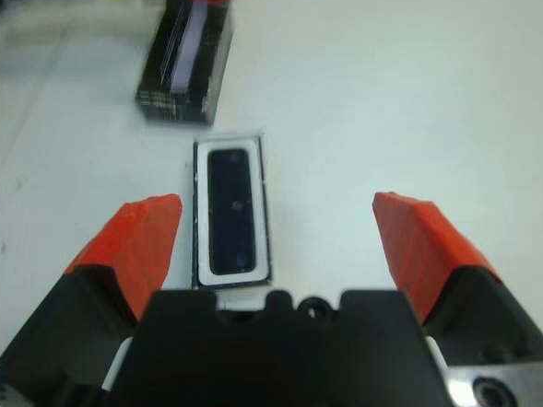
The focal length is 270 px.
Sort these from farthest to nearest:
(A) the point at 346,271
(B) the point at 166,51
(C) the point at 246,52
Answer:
1. (C) the point at 246,52
2. (B) the point at 166,51
3. (A) the point at 346,271

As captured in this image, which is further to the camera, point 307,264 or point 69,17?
point 69,17

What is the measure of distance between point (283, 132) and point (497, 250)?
18.2 cm

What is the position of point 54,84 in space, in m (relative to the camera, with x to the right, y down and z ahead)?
(-0.186, -0.102, 0.244)

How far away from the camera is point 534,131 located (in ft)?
0.761

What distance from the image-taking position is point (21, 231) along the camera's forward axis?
191mm

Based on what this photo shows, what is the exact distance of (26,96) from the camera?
23.9 cm

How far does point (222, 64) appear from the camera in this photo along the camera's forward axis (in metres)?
0.243

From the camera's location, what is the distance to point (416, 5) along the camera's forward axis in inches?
11.32

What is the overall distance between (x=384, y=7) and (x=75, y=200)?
0.330 metres

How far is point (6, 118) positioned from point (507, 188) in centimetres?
40.6

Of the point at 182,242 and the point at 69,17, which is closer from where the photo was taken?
the point at 182,242

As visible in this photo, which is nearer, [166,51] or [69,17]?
[166,51]

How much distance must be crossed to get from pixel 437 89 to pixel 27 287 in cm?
35.0

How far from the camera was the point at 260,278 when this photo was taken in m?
0.163

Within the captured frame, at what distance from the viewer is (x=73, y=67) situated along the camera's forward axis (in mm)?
252

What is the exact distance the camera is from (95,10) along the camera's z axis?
0.281 meters

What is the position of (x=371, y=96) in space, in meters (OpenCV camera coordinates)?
(0.086, -0.092, 0.244)

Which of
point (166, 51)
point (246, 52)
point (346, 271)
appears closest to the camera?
point (346, 271)

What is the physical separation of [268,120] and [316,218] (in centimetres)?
9.3

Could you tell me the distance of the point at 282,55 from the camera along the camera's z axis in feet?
0.855

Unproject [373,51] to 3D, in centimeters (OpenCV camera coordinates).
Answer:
(9.4, -14.0, 26.3)

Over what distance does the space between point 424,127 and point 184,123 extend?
0.198 m
